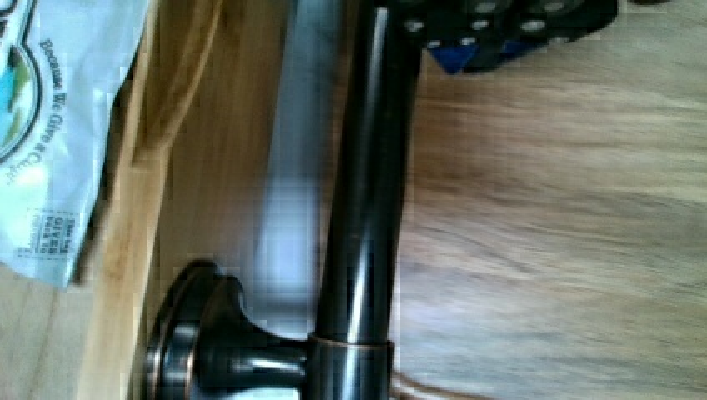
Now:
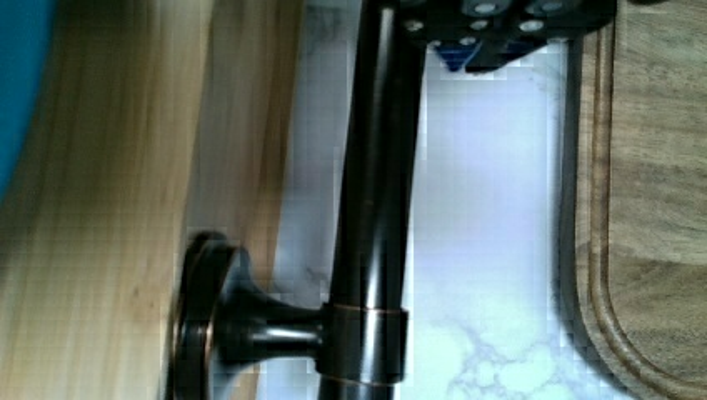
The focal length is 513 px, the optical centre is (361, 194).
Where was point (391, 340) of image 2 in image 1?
moved
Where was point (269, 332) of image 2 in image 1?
moved
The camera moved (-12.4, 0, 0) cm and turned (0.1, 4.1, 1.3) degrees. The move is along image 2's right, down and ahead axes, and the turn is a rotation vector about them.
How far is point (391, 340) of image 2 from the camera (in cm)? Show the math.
Match in image 1: it moved, so can't triangulate
Estimated depth ≈ 12.1 cm
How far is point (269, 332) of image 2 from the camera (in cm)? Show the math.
Match in image 1: it moved, so can't triangulate
Estimated depth ≈ 11.7 cm
